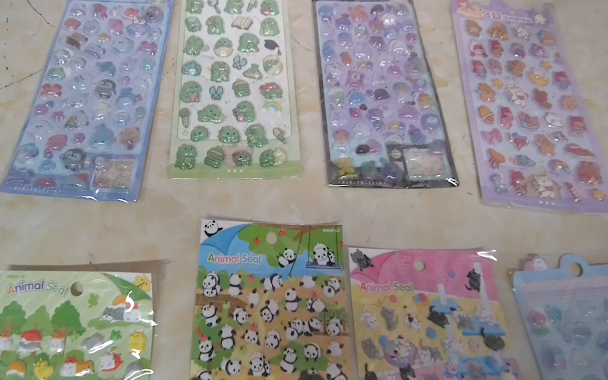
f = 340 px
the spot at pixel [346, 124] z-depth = 10.8 in.
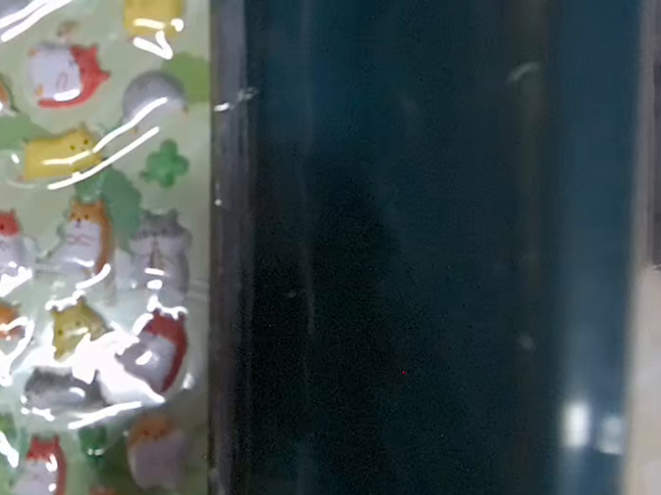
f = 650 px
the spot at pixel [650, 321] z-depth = 10.1 in.
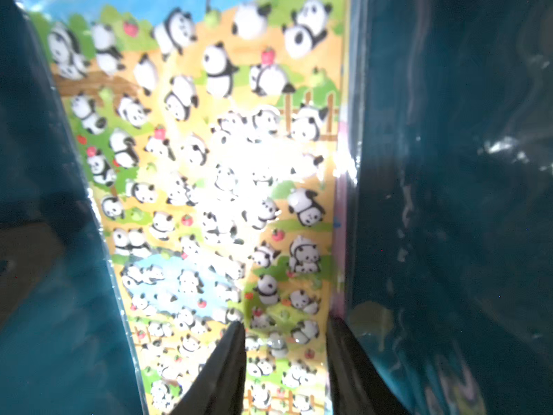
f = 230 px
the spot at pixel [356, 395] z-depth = 2.5 in.
